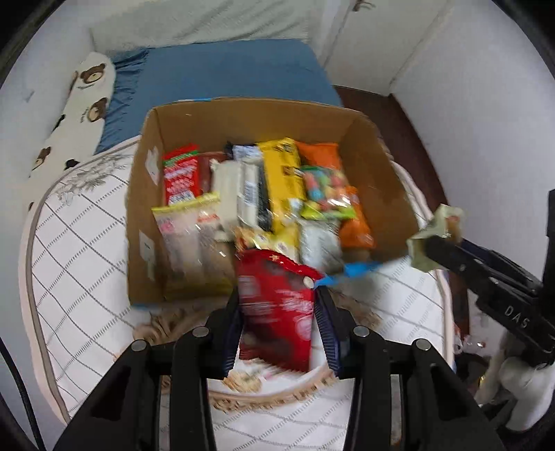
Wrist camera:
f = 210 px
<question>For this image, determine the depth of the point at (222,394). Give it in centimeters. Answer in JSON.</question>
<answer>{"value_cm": 22.9}</answer>
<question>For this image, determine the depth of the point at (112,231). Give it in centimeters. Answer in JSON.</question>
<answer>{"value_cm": 23.2}</answer>
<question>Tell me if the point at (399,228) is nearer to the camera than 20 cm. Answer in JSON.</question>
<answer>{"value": false}</answer>
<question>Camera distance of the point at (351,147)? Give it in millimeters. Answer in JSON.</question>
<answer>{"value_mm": 345}</answer>
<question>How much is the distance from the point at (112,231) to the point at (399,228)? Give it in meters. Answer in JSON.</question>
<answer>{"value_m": 0.409}</answer>
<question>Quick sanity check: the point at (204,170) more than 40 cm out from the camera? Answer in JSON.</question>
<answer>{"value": false}</answer>
